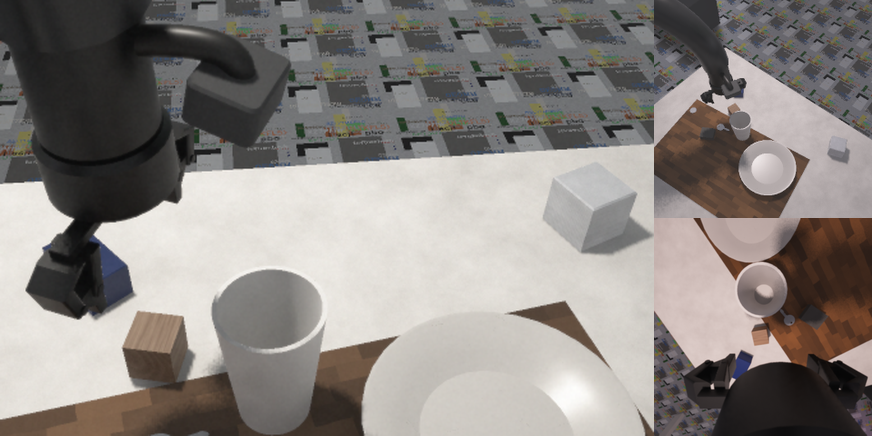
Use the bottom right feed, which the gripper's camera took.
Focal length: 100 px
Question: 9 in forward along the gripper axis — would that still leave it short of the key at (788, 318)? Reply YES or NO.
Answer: NO

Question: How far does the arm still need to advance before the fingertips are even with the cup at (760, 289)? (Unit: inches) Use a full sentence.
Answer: Ignoring sideways offset, the cup at (760, 289) is ahead of the fingertips along the approach axis by 5.1 in.

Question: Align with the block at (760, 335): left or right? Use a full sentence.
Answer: To grasp the block at (760, 335), the jaws have to slide left.

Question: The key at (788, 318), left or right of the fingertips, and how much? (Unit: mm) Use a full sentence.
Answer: The lateral shift required before the jaws line up with the key at (788, 318) is 47 mm to the right.

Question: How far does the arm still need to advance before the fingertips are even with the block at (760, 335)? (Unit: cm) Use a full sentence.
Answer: Along the tool axis, the block at (760, 335) sits beyond the tool tip by 10.1 cm.

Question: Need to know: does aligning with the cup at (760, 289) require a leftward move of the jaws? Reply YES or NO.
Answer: YES

